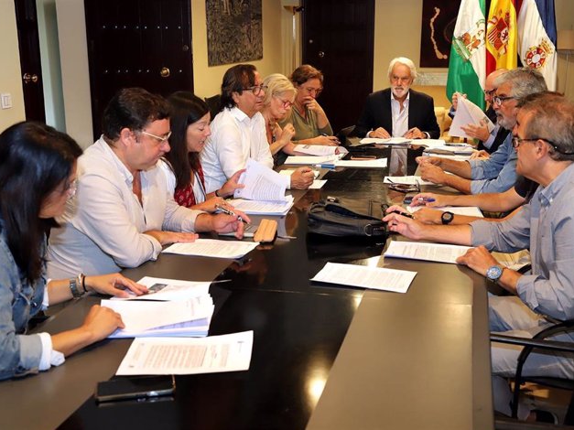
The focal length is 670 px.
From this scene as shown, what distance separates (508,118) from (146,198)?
77.5 inches

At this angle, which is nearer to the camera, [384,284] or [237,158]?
[384,284]

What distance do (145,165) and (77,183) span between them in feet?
0.96

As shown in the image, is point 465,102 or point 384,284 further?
point 465,102

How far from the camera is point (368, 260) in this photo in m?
2.36

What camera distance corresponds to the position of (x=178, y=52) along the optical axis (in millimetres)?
6265

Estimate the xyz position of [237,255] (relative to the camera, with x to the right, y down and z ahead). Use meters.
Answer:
(-0.18, 0.15, 2.37)

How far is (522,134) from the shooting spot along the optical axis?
2.34m

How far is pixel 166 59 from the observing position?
6.25 m

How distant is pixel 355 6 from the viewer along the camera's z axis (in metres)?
9.28

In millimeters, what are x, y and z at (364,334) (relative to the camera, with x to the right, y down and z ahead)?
(203, 312, 1735)

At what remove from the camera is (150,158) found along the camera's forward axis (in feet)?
8.15

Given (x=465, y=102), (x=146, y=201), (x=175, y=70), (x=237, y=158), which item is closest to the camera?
(x=146, y=201)

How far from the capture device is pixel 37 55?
6186 millimetres

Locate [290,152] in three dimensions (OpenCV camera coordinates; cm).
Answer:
(3, -45, 482)

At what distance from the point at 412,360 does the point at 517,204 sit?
1917 millimetres

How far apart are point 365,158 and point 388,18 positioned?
5397 mm

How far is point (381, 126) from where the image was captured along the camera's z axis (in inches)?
236

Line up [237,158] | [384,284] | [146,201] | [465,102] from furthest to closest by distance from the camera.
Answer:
[465,102] > [237,158] > [146,201] > [384,284]

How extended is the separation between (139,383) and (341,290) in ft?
2.56

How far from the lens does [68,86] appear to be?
6034 mm

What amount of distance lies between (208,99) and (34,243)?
5.16 metres

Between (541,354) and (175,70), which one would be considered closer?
(541,354)
